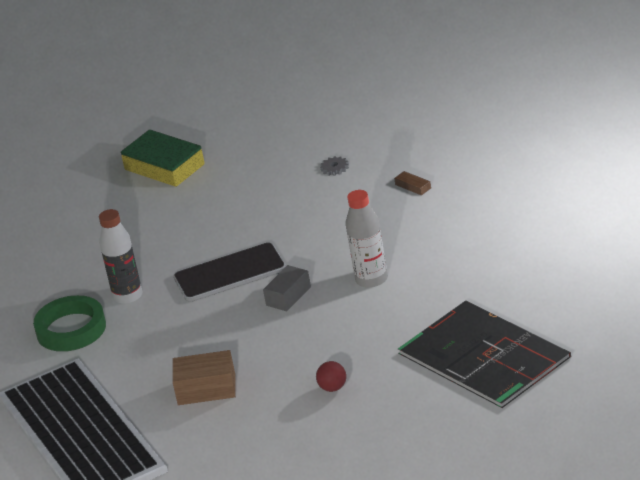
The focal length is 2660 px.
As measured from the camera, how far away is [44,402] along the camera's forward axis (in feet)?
12.31

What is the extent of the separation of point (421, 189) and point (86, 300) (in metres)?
0.54

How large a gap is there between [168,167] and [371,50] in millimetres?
466

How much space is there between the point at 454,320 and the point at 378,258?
163mm

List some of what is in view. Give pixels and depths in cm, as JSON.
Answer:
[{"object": "sponge", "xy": [162, 157], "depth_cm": 419.2}, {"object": "block", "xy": [203, 377], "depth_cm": 370.1}]

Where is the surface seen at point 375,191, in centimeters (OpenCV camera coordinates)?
(8.5, -7.5, 409.0)

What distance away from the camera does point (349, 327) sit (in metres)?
3.82

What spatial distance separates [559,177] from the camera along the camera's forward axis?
4047 millimetres

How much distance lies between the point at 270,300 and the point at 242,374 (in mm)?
156

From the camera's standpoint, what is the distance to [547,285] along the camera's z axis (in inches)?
150.72

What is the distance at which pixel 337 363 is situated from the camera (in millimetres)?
3689

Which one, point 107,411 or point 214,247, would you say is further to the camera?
point 214,247

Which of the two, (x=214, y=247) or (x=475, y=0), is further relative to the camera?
(x=475, y=0)

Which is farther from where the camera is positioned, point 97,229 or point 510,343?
point 97,229

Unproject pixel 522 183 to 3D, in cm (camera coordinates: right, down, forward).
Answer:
(30.8, -8.6, 404.9)

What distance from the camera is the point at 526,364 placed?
144.58 inches

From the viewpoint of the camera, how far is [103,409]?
12.199ft

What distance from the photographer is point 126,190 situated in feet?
13.77
